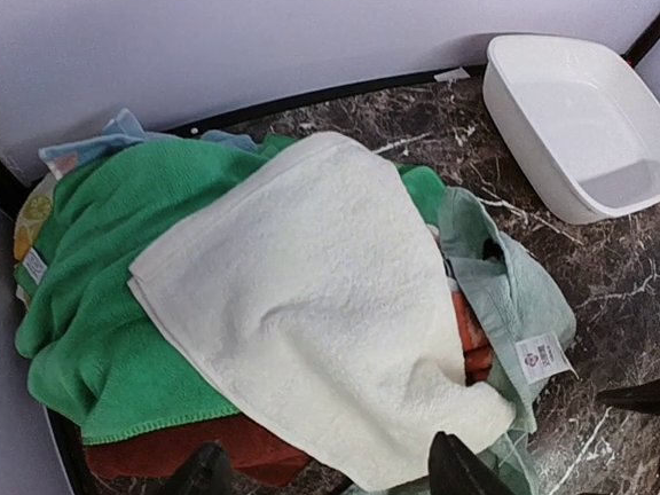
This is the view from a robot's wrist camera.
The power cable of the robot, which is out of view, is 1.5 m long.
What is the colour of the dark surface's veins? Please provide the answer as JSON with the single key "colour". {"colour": "white"}
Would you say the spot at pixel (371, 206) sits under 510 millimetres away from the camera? yes
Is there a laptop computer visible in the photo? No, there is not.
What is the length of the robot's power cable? The robot's power cable is 1.5 m long.
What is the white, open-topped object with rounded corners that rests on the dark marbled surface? It is a plastic bin.
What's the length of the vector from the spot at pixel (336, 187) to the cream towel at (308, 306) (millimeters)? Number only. 69
